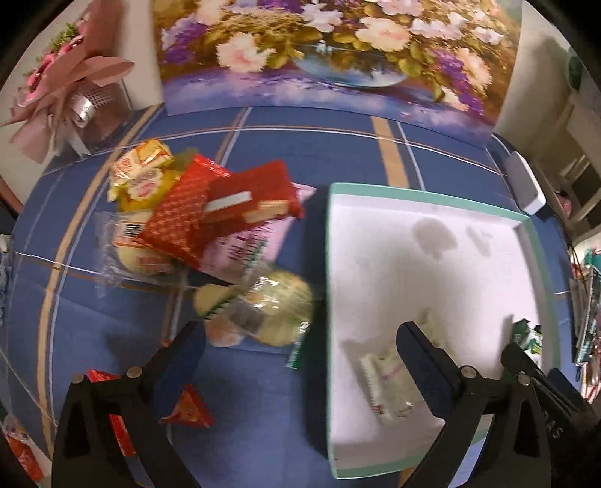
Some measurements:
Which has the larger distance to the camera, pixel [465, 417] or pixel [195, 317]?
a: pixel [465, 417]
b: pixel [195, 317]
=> b
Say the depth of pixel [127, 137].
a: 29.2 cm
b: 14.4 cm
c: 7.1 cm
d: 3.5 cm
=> a
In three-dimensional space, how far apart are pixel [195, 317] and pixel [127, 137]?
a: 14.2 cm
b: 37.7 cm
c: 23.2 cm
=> b
